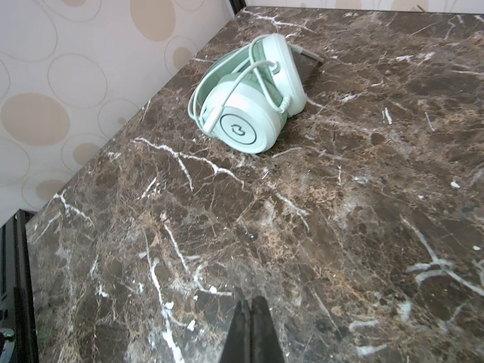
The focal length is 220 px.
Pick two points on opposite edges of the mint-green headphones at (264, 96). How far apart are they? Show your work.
True size ≈ 13.2 cm
Edges: (211, 66), (296, 114)
Apparent size = √((296 − 211)² + (114 − 66)²) = 98 px
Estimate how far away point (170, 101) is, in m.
0.493
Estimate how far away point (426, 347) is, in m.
0.169
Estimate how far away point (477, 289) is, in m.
0.173
